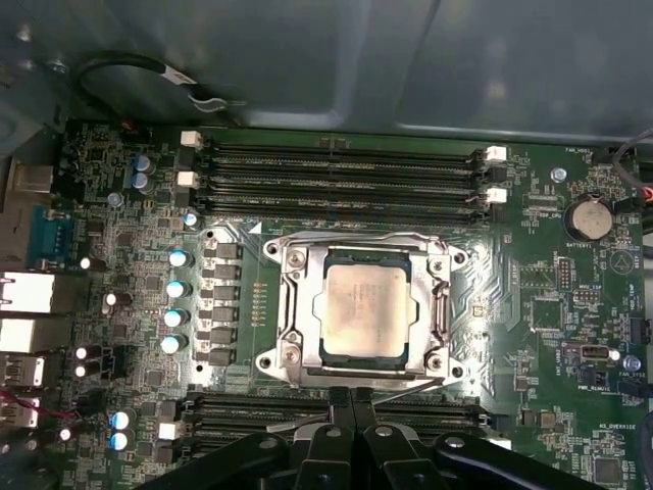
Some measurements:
> Depth order question: does the spot at pixel column 315, row 387 come after the spot at pixel column 539, row 472 going away from the camera?
(A) Yes
(B) No
A
> Work out how far the spot at pixel column 315, row 387 is from the cpu cover seen at column 357, row 248.
(A) 33.3 cm
(B) 15.3 cm
(C) 7.0 cm
C
> What's the spatial distance between the spot at pixel column 539, row 472 and the spot at pixel column 600, row 201?
(A) 26.9 cm
(B) 16.0 cm
B
> Range to the cpu cover seen at column 357, row 248?
(A) 13.5 cm
(B) 20.0 cm
B
> In this photo, does the spot at pixel column 600, row 201 lie less than 49 cm from the point the shot was taken from?
(A) Yes
(B) No
A
